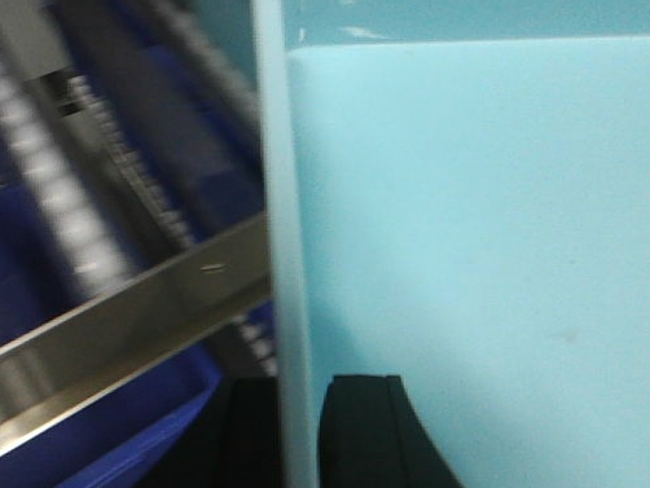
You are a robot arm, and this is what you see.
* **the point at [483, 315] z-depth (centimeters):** 15.8
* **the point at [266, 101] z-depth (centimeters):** 13.8
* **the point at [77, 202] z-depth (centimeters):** 44.6
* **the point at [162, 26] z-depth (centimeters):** 59.1
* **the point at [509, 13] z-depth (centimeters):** 20.1
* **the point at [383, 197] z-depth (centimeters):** 16.8
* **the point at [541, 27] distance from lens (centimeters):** 20.5
